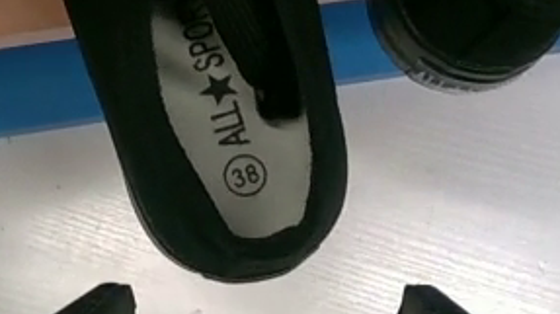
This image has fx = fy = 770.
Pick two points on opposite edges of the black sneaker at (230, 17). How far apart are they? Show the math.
Physical span ~ 6.5 cm
Edge pixels: (82, 45), (316, 2)
Span in pixels = sqrt((316 - 82)**2 + (45 - 2)**2) = 238 px
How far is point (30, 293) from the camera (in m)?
0.375
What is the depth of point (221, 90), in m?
0.229
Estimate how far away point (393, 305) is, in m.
0.397
